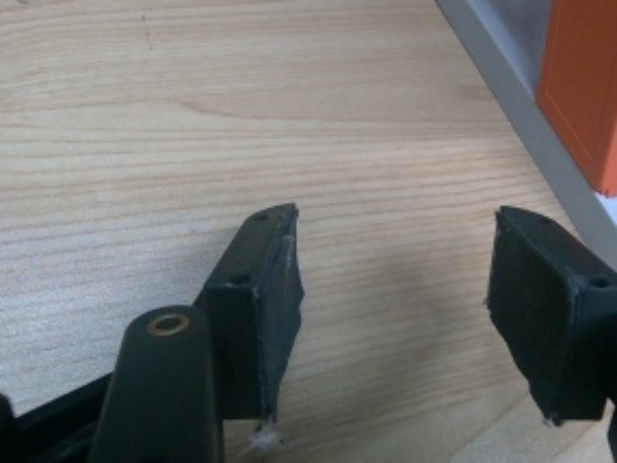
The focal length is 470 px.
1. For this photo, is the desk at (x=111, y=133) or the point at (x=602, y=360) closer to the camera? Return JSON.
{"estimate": "point at (x=602, y=360)"}
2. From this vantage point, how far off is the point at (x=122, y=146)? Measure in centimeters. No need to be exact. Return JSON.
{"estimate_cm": 12}
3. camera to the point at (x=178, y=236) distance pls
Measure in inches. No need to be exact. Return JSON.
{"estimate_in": 4}
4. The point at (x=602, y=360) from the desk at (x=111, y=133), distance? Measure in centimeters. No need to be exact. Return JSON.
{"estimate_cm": 12}
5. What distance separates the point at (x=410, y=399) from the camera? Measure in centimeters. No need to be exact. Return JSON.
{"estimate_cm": 10}
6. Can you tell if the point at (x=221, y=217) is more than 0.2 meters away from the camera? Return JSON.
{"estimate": false}
